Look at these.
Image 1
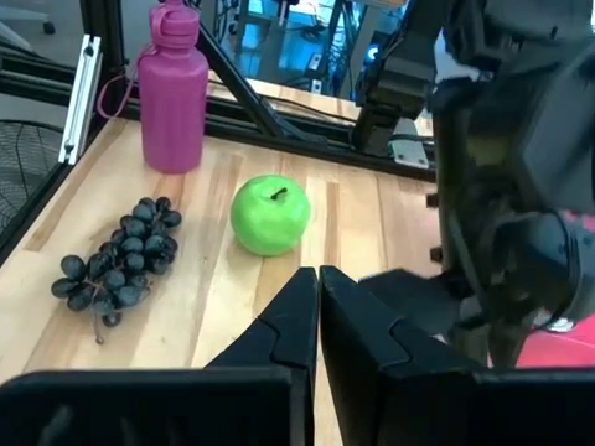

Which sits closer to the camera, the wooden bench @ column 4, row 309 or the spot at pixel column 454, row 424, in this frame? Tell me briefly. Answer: The closer one is the spot at pixel column 454, row 424.
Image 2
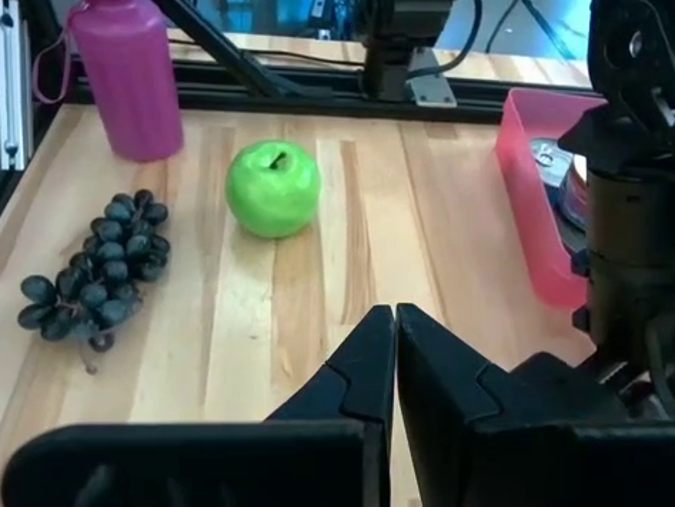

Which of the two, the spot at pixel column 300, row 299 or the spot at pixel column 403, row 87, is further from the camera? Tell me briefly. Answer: I'd go with the spot at pixel column 403, row 87.
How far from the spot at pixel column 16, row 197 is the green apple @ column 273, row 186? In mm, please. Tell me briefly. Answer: About 237 millimeters apart.
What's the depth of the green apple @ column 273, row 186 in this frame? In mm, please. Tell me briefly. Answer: 371 millimeters from the camera.
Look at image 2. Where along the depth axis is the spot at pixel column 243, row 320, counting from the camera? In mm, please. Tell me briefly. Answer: About 363 millimeters from the camera.
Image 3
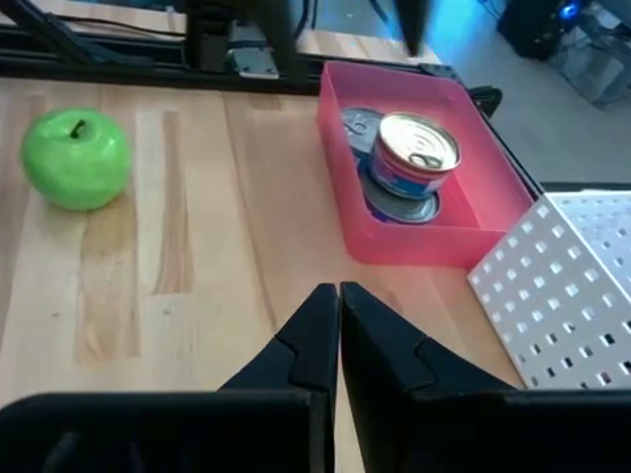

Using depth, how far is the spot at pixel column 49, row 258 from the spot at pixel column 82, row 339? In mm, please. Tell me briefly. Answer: They're about 77 millimeters apart.
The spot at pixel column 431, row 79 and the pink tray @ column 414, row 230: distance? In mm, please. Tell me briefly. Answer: About 275 millimeters, straight-line.
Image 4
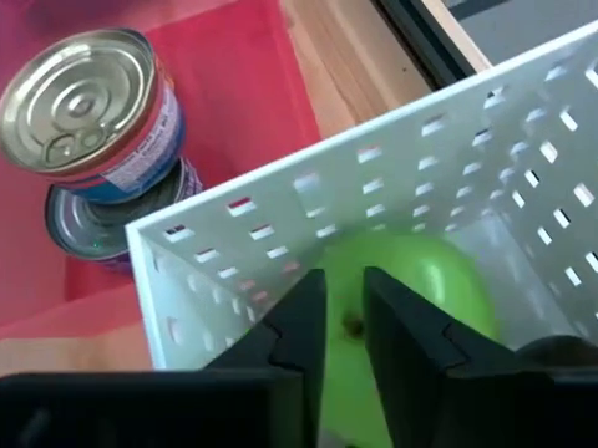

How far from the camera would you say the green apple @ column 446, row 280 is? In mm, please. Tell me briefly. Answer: Depth: 120 millimeters.
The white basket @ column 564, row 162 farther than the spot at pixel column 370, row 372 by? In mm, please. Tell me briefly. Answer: Around 26 millimeters, I think.
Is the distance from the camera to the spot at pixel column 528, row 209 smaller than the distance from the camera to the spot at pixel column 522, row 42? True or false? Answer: True
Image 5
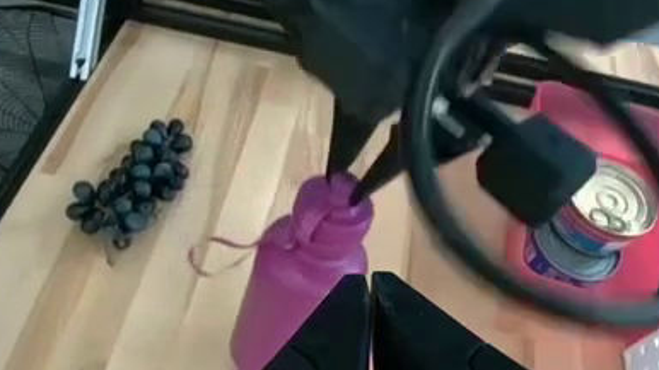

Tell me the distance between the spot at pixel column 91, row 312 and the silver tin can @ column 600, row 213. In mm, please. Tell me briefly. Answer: Just about 448 millimeters.
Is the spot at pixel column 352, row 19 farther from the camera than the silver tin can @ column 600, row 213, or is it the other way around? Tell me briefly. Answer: The silver tin can @ column 600, row 213 is the farther one.
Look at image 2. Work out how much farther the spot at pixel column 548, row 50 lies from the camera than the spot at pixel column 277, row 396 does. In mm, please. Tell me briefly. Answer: The spot at pixel column 548, row 50 sits 2383 millimeters further back.
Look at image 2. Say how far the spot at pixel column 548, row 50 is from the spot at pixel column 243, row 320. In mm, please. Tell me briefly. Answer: Around 2989 millimeters.
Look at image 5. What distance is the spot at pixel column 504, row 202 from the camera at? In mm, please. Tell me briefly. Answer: That's 235 millimeters.
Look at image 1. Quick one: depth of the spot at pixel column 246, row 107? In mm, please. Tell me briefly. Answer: It's about 518 millimeters away.
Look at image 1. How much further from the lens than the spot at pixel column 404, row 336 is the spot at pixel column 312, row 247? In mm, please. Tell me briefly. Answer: It's 384 millimeters farther away.
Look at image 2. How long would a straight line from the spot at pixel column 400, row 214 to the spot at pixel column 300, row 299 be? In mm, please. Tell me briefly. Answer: roughly 139 millimeters
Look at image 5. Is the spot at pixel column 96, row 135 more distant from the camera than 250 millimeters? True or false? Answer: True
